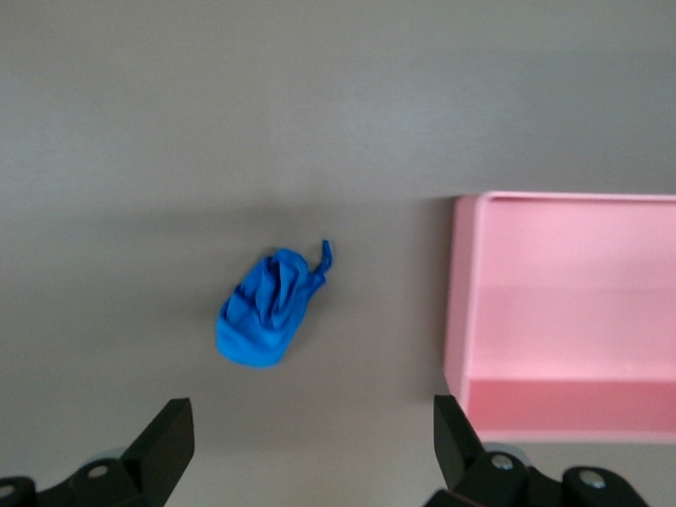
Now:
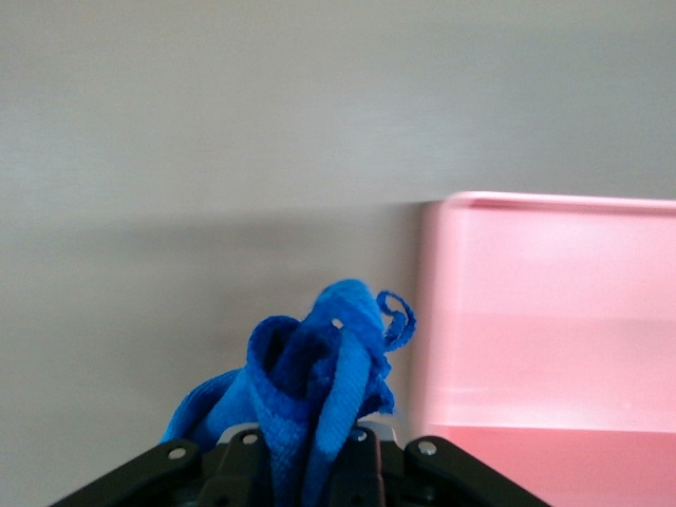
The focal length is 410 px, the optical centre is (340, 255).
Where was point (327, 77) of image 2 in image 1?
[375, 97]
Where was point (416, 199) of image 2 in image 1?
[443, 194]
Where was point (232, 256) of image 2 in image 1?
[298, 244]
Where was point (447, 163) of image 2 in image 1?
[472, 165]
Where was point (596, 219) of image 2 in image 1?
[593, 208]
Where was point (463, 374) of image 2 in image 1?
[484, 336]
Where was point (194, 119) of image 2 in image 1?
[267, 134]
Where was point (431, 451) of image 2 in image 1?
on the gripper
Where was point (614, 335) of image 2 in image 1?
[607, 302]
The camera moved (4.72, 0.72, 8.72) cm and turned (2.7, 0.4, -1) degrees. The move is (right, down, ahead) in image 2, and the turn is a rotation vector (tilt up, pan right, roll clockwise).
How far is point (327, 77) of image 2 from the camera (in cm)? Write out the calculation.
Match in image 1: (375, 97)
Lens distortion: small
Corrected for the turn = (375, 97) rotated by (-2.7, -0.4, 1) degrees = (374, 119)
Parallax in x = 374 - 327 = 47 px
Pixels from centre = 374 - 340 = 34 px
Depth = (focal length * move right - pixels from centre * move ahead) / parallax = (410 * 4.72 - 34 * 8.72) / 47 = (1935.2 - 296.48) / 47 = 1638.72 / 47 = 34.9 cm
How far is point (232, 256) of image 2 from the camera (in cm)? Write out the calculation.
Match in image 1: (298, 244)
Lens distortion: small
Corrected for the turn = (298, 244) rotated by (-2.7, -0.4, 1) degrees = (295, 263)
Parallax in x = 295 - 232 = 63 px
Pixels from centre = 295 - 340 = -45 px
Depth = (focal length * move right - pixels from centre * move ahead) / parallax = (410 * 4.72 - (-45) * 8.72) / 63 = (1935.2 - (-392.4)) / 63 = 2327.6 / 63 = 36.9 cm
